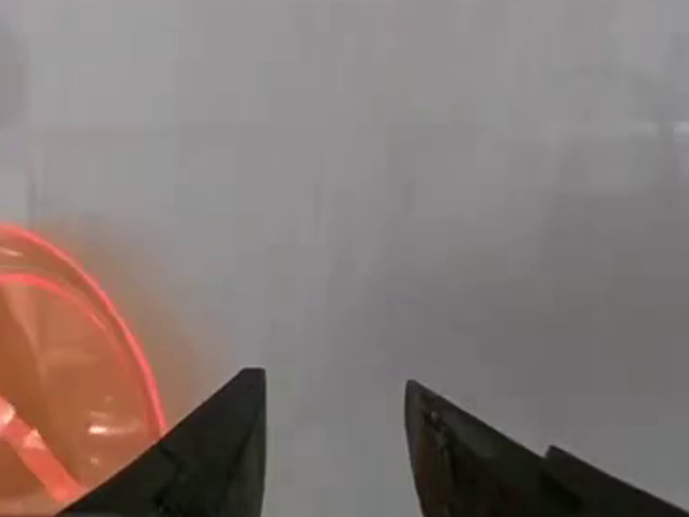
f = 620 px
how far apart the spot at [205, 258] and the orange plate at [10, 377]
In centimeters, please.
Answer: 10.1 cm
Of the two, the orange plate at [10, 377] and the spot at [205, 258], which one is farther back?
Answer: the orange plate at [10, 377]
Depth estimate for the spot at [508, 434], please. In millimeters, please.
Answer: 154 mm
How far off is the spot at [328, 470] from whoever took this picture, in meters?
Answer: 0.173 m
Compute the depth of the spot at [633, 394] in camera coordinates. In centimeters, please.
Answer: 14.5 cm
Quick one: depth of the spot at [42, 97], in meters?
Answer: 0.212 m
